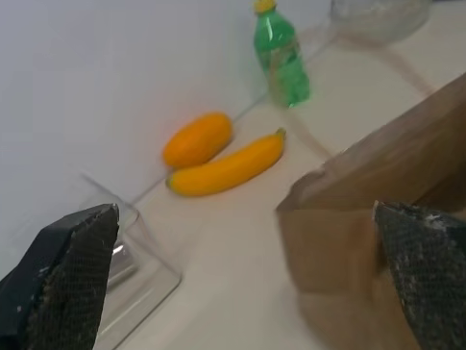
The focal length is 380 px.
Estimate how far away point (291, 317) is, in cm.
31.4
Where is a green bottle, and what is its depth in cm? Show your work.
Location: (276, 41)
Edge pixels: (258, 56), (299, 44)
Span in the image = √((299 - 258)² + (56 - 44)²) = 43 px
Real span ≈ 6.2 cm
Distance from the camera = focal length · real span / span in the image = 380 · 6.2 / 43 = 54.8 cm
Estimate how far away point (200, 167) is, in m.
0.501
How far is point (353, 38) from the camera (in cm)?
66.0
